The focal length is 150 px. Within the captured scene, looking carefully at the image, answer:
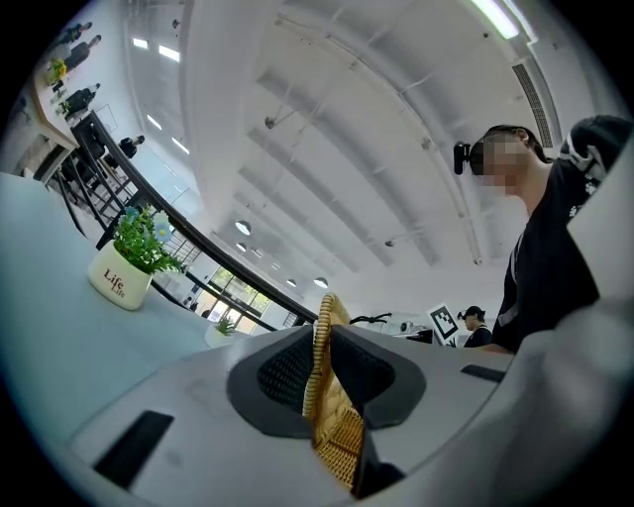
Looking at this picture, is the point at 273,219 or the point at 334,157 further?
the point at 273,219

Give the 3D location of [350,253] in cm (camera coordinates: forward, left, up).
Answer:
(513.6, -106.6, -1.9)

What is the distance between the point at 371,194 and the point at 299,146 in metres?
1.915

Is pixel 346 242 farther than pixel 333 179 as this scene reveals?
Yes

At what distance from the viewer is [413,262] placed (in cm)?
396.0

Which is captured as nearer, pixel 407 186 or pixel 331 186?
pixel 407 186

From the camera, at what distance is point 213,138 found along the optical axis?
2.187 meters

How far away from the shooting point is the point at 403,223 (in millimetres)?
2980

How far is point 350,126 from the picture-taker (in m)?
2.058

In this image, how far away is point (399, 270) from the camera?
4.342 m

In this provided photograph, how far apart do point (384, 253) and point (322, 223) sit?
2.131 metres

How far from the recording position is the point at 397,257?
4.195 m

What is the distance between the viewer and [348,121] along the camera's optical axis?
1.996 m

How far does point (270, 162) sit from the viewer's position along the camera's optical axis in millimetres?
3471

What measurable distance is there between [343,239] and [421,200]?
102.16 inches

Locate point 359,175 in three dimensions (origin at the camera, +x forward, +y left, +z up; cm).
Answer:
(282.7, -81.3, 159.9)

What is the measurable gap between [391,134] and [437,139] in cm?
73.3

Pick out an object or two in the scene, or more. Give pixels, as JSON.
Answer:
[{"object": "cream pot", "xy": [117, 281]}]
